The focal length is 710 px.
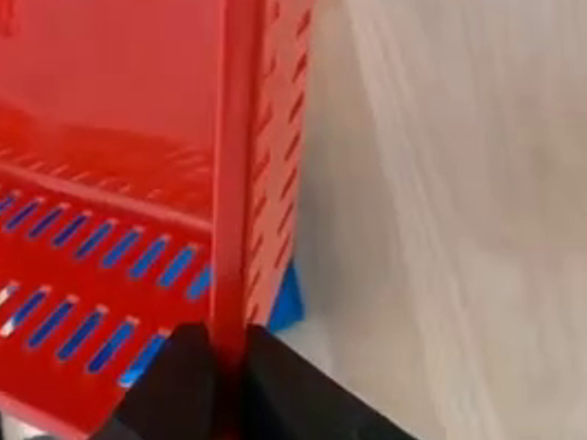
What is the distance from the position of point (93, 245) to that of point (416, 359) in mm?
177

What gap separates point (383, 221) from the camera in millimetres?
313

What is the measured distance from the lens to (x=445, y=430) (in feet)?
0.977

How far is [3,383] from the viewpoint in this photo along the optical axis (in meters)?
0.132

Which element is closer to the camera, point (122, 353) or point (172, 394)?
point (172, 394)

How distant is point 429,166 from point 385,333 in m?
0.073

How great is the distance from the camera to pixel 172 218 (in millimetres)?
173

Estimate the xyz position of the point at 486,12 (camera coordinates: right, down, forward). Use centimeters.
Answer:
(7.1, -7.8, 28.5)

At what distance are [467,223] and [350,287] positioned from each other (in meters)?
0.060

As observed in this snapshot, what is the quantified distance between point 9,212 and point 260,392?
0.388ft

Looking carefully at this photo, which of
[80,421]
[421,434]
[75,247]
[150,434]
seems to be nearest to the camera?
[150,434]

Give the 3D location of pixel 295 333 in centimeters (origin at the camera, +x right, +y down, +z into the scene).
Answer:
(0.0, 5.4, 34.3)

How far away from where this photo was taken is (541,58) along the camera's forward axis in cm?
27.4

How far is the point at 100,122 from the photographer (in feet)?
0.590

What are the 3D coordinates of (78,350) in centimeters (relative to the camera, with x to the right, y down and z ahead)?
(-4.4, 2.7, 14.1)

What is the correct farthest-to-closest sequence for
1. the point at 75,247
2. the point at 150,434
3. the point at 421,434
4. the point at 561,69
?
the point at 421,434, the point at 561,69, the point at 75,247, the point at 150,434

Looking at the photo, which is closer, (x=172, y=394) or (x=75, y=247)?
(x=172, y=394)

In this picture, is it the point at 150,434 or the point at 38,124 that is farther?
the point at 38,124

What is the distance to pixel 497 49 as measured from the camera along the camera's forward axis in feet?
0.928

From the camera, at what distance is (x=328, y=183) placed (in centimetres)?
32.9

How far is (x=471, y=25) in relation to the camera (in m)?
0.288

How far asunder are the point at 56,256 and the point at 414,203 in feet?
0.577

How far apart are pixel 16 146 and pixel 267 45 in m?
0.128
